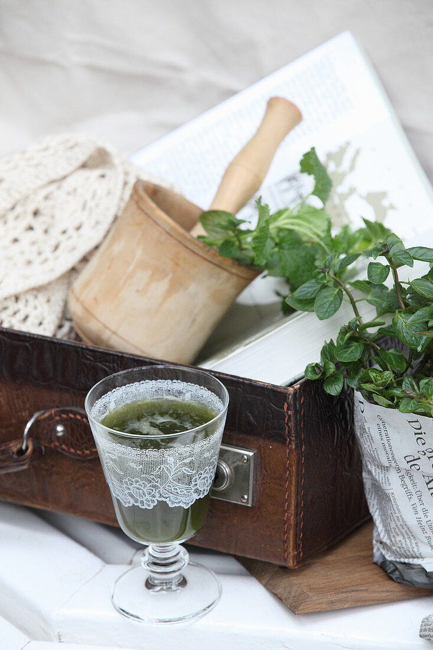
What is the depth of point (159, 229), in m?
1.177
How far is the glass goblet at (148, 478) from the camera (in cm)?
107.9
